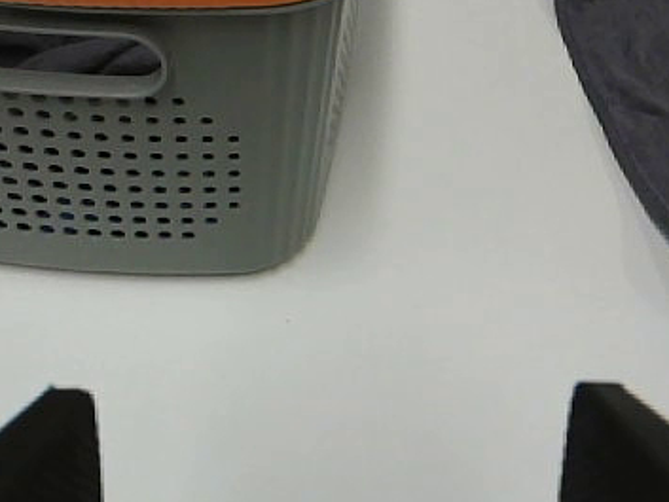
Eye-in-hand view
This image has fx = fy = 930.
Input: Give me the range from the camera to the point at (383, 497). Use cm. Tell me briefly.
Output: About 38.3 centimetres from the camera.
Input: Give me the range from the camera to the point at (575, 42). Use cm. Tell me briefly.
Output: About 58.0 centimetres from the camera.
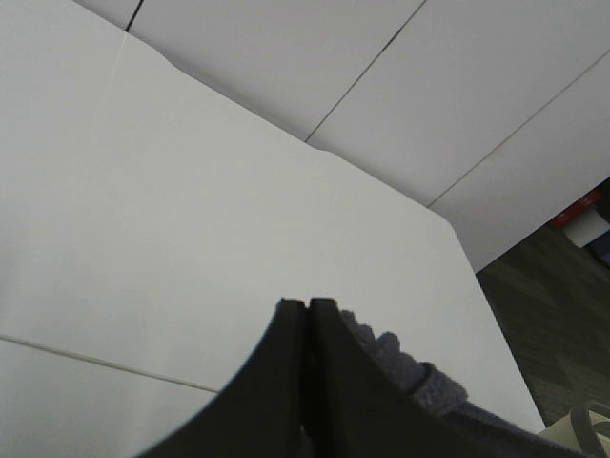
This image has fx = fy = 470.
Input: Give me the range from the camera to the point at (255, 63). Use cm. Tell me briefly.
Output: About 90.4 centimetres from the camera.
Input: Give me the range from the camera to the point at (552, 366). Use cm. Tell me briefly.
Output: About 282.3 centimetres from the camera.
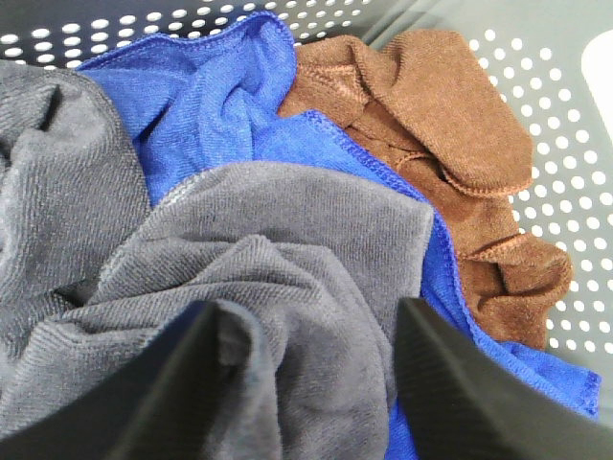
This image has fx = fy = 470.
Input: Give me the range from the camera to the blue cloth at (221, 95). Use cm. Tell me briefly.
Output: About 19.6 centimetres from the camera.
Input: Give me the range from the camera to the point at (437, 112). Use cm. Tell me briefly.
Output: About 23.1 centimetres from the camera.
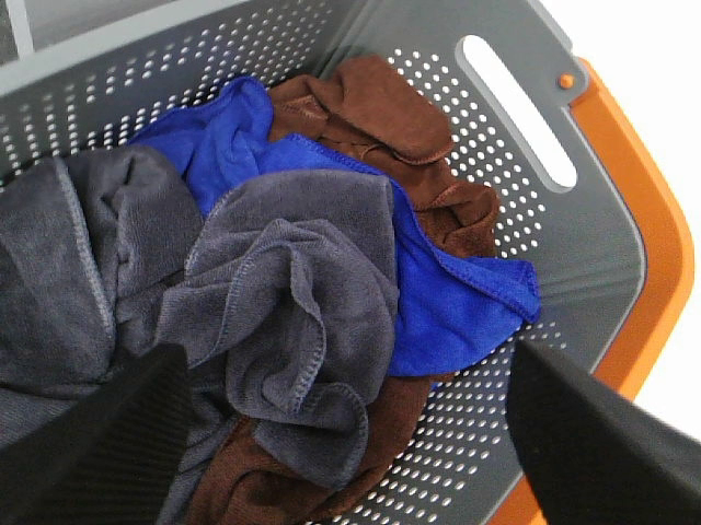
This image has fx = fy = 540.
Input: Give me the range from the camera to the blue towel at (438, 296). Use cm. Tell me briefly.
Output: About 35.9 centimetres from the camera.
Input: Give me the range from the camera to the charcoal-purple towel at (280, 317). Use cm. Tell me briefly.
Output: About 28.8 centimetres from the camera.
